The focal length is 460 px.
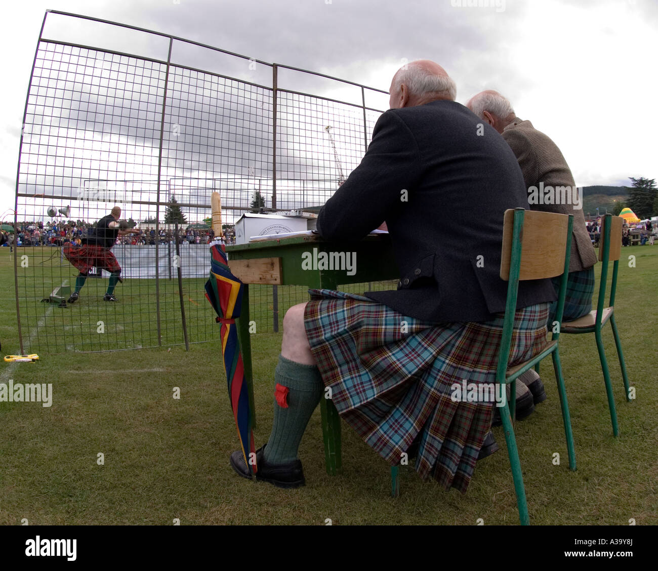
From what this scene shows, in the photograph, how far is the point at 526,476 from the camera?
1922 millimetres

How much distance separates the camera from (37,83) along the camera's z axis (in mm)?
3713

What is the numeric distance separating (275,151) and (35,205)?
2383mm

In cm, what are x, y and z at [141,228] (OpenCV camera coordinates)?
(-194, -59, 479)

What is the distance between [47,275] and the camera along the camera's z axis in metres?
4.78

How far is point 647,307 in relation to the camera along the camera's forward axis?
557 centimetres

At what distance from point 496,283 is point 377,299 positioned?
40 centimetres

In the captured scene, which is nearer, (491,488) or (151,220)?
(491,488)

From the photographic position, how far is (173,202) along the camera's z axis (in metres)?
4.59

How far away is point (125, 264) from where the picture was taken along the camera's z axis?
16.4 feet

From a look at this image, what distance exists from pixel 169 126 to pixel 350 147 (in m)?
2.24

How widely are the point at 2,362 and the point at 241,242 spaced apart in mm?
2781

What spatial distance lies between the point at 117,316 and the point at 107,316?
5.2 inches

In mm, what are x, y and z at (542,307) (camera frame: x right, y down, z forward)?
(786, 81, 1708)

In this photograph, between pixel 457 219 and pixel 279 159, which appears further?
pixel 279 159

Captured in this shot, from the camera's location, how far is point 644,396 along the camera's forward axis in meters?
2.71

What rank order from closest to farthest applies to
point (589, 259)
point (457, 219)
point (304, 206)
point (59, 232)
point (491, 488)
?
1. point (457, 219)
2. point (491, 488)
3. point (589, 259)
4. point (59, 232)
5. point (304, 206)

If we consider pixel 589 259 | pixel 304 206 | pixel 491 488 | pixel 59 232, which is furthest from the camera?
pixel 304 206

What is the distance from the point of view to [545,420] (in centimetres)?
254

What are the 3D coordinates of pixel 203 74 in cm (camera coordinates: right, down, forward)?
(-121, -203, 446)

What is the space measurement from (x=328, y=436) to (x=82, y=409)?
1719 mm

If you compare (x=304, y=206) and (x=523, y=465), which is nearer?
(x=523, y=465)

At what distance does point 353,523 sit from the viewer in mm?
1616
